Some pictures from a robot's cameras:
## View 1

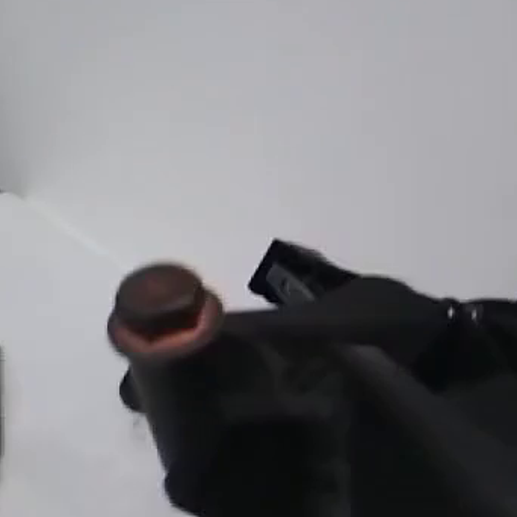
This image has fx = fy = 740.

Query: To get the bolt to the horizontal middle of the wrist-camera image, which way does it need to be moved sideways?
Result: Right.
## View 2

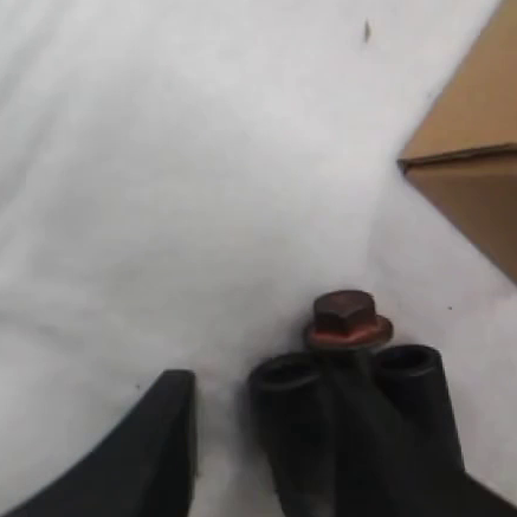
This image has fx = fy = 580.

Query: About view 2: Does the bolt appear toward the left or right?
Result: Right.
